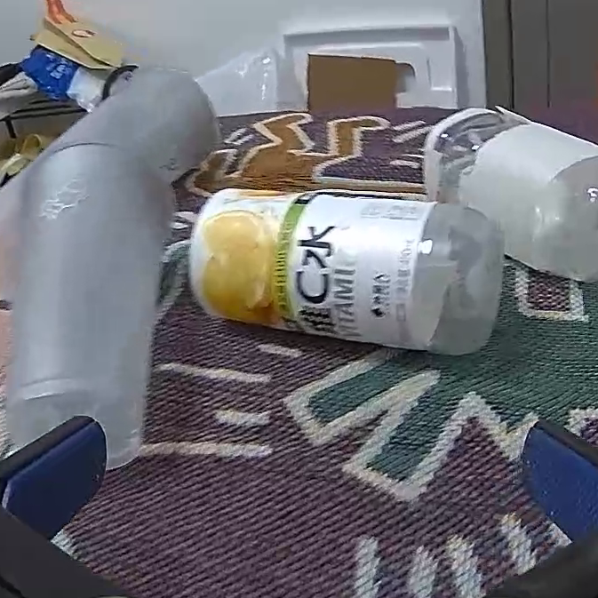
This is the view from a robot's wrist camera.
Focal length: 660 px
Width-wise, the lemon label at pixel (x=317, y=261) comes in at 5.8 centimeters.
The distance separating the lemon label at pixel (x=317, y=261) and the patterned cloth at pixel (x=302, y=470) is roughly 8.1 centimeters.
